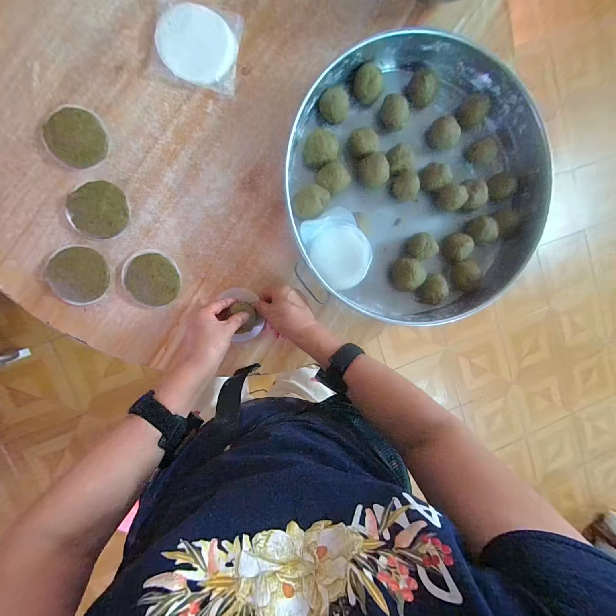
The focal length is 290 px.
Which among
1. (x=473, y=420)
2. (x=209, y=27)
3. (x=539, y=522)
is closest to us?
(x=539, y=522)

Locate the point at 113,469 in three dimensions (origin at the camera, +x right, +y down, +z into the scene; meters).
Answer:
(-0.182, 0.151, 0.272)

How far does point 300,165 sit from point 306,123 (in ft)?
0.201

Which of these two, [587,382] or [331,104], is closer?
[331,104]

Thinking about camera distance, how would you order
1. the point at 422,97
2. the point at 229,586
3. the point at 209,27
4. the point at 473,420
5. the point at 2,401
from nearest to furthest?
the point at 229,586, the point at 209,27, the point at 422,97, the point at 2,401, the point at 473,420

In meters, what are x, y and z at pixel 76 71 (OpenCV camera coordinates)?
(-0.338, -0.345, 0.423)

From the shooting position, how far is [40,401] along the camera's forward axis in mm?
1153

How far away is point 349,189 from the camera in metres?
0.494

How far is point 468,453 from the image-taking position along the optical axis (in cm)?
26.9

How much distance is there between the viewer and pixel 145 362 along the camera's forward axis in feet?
1.530

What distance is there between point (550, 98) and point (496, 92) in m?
1.537

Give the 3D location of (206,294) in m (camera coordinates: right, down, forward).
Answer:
(-0.166, -0.021, 0.473)

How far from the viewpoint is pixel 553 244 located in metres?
1.560

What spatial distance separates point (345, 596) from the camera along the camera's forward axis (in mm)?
153

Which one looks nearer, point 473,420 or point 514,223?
point 514,223

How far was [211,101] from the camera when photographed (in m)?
0.452

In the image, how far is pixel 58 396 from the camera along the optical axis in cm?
117.3

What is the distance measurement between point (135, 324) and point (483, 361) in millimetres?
1639

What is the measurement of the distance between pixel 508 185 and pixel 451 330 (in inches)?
42.87

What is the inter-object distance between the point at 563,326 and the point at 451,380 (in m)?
0.702

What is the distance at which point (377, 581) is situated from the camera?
15.5 cm

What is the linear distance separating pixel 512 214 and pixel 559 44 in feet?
5.246

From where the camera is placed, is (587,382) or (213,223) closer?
(213,223)
